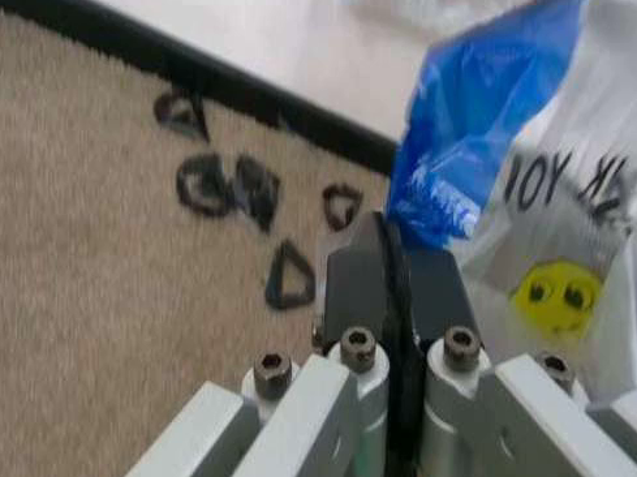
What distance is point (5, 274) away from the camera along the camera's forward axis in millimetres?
381

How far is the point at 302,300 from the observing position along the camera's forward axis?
490 millimetres

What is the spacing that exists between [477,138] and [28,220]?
420mm

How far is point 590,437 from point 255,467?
0.051m

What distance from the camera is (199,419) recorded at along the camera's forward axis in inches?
2.96

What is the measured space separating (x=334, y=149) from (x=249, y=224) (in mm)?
151

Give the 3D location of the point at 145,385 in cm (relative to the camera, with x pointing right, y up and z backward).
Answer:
(-15.7, -10.0, -39.6)

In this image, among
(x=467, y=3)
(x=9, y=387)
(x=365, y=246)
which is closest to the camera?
(x=365, y=246)

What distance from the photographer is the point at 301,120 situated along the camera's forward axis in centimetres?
54.7

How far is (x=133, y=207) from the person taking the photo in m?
0.447

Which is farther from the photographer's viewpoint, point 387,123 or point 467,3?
point 387,123

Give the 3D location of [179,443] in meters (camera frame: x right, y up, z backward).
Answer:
(-0.023, -0.025, -0.071)

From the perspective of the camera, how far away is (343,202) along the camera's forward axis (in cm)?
56.2

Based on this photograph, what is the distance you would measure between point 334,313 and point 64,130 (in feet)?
1.448

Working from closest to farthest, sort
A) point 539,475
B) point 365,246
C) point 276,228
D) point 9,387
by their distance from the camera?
point 539,475
point 365,246
point 9,387
point 276,228

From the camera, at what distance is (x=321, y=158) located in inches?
22.46

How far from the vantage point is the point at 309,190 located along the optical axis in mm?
545

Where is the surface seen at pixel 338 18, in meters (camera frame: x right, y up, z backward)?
(0.022, 0.176, -0.452)

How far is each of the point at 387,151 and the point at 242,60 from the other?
21.0 centimetres

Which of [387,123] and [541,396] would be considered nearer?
[541,396]

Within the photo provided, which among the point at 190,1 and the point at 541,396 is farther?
the point at 190,1

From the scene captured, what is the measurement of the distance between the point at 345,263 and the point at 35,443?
13.75 inches

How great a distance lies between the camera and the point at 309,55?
0.486m
